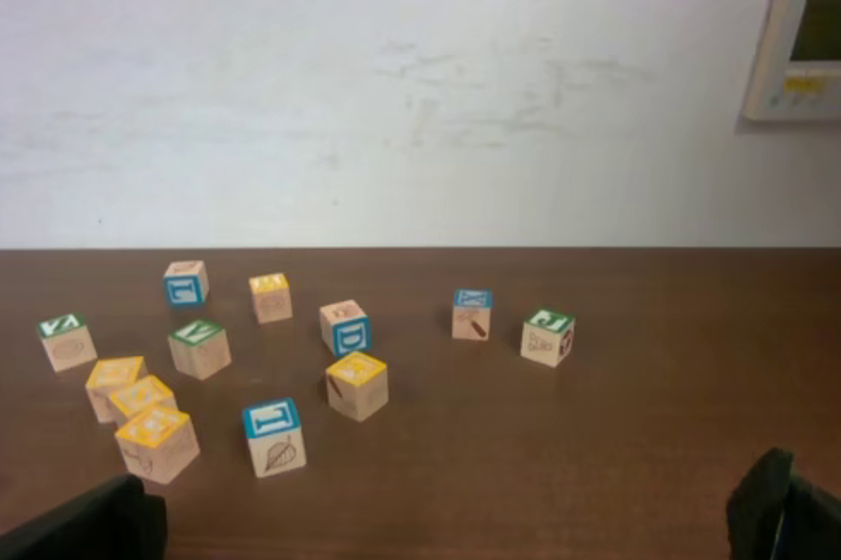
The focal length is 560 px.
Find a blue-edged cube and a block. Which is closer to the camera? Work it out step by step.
Blue-edged cube: pixel (184, 276), depth ≈ 49.6 cm
Block: pixel (273, 422), depth ≈ 32.6 cm
Depths: 32.6 < 49.6
Closer: block
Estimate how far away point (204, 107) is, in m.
0.553
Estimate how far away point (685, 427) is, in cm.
36.5
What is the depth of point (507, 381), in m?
0.410
